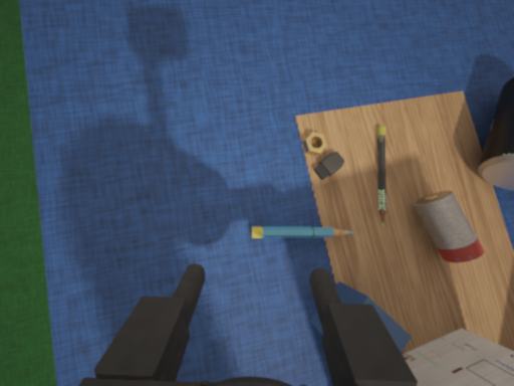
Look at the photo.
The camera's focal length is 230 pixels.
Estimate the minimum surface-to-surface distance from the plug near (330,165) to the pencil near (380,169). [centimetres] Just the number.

3.8

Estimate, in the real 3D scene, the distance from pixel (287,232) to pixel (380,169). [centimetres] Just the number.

11.8

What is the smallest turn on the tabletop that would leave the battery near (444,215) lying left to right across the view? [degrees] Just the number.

63

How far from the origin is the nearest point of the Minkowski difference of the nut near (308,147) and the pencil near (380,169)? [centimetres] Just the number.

5.9

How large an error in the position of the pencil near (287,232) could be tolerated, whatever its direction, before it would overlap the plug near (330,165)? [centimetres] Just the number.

4.6

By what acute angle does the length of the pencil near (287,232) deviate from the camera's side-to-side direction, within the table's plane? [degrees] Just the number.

0

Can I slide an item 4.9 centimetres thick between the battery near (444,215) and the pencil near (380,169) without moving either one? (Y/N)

N.

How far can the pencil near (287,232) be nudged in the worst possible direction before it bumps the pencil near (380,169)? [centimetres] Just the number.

3.3

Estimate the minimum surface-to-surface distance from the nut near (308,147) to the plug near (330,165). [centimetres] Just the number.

0.6

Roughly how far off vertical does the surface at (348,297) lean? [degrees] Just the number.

0

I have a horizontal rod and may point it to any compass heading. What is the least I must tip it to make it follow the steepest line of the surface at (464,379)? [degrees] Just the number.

90

